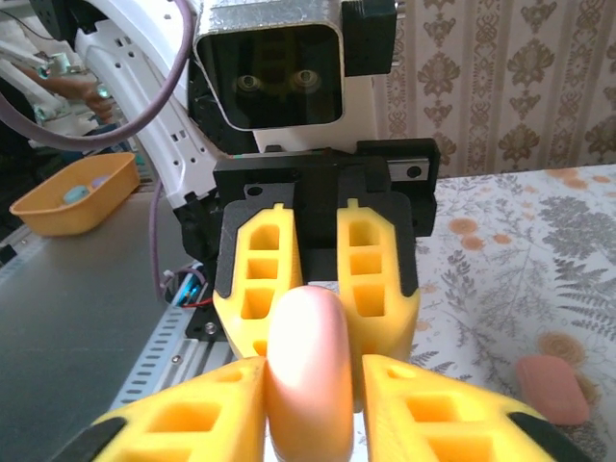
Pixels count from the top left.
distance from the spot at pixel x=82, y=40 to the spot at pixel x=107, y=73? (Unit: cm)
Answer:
roughly 3.6 centimetres
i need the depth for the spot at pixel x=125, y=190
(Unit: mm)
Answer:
roughly 794 millimetres
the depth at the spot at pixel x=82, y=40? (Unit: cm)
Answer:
roughly 36.6 centimetres
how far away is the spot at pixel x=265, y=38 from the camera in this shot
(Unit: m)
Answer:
roughly 0.101 metres
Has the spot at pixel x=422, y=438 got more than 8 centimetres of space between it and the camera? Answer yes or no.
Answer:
no
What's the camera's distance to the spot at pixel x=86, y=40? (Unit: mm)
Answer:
roughly 363 millimetres
